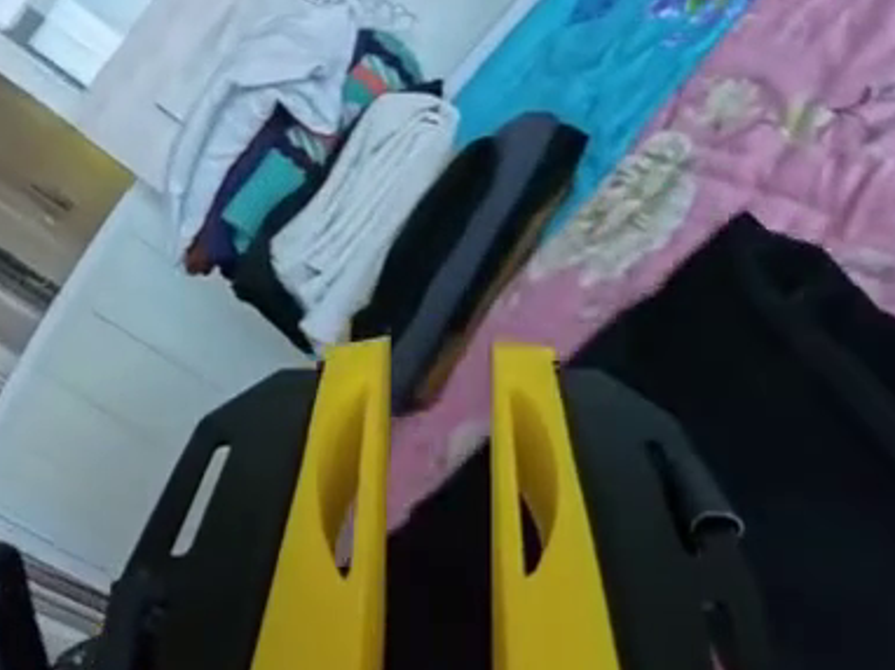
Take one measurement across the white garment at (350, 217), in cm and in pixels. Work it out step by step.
Physical span ~ 31.2 cm
Endpoints: (300, 303), (423, 95)
Span in the image = sqrt((423 - 300)**2 + (303 - 95)**2) = 242 px
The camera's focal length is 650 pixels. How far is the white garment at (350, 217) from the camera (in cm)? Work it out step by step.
Depth = focal length * physical span / span in the image = 650 * 31.2 / 242 = 83.8 cm
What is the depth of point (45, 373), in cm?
136.7
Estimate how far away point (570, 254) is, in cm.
66.9
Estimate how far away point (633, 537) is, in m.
0.079
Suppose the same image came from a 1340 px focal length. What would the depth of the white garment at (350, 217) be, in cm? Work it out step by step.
Depth = focal length * physical span / span in the image = 1340 * 31.2 / 242 = 172.8 cm
